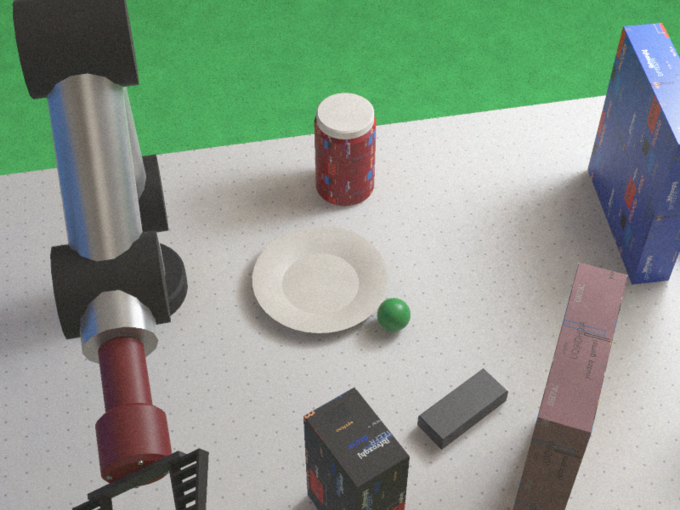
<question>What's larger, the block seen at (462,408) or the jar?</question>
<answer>The jar</answer>
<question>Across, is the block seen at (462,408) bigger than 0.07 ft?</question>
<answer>Yes</answer>
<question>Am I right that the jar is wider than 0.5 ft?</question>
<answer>No</answer>
